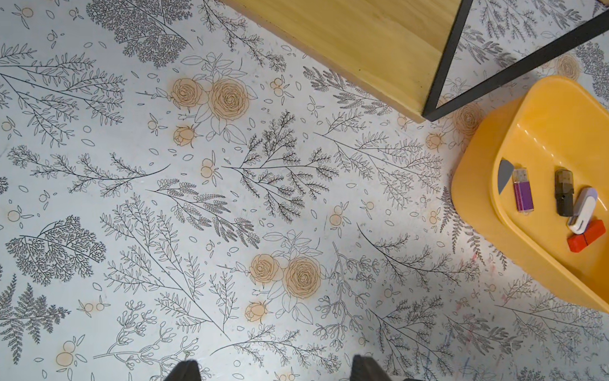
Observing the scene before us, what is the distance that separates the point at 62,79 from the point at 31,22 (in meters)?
0.051

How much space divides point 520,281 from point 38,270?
50.4cm

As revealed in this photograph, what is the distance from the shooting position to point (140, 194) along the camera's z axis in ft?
0.779

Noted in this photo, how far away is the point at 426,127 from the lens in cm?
34.1

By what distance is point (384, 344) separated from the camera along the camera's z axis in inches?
11.80

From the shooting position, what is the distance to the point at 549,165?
1.271 ft

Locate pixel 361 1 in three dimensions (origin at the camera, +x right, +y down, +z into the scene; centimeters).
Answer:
(5.7, -18.4, 31.7)

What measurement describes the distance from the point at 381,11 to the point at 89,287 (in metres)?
0.383

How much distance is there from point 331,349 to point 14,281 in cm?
29.0

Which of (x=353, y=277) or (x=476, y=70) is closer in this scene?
(x=353, y=277)

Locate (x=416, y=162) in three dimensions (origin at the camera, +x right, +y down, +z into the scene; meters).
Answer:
(0.121, -0.027, 0.332)

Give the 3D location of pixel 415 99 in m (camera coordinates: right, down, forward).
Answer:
(0.116, -0.090, 0.326)

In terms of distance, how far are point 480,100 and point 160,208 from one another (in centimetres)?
37.4

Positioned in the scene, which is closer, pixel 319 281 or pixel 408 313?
pixel 319 281

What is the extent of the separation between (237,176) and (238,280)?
93 mm

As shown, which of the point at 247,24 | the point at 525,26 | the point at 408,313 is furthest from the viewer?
the point at 525,26

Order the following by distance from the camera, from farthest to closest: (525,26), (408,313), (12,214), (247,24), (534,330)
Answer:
(525,26), (534,330), (408,313), (247,24), (12,214)

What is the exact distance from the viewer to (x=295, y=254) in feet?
0.914

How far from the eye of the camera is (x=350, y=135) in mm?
310

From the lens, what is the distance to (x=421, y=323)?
0.315 m

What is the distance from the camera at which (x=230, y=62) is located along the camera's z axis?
276mm

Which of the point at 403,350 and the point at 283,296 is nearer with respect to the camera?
the point at 283,296

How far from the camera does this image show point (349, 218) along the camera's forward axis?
300mm
